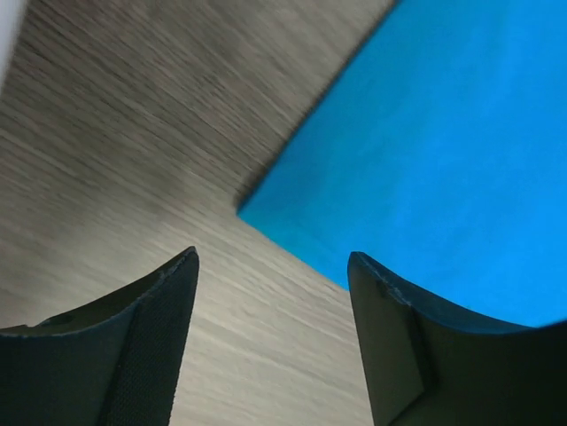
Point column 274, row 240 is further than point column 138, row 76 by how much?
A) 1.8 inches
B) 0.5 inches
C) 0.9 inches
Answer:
A) 1.8 inches
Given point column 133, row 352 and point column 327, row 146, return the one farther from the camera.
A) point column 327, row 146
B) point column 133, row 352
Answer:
A) point column 327, row 146
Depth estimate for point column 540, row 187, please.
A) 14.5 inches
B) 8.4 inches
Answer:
B) 8.4 inches
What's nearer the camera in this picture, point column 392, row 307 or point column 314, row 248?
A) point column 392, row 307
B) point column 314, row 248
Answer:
A) point column 392, row 307
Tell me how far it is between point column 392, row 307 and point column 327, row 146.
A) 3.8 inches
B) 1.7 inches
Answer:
A) 3.8 inches
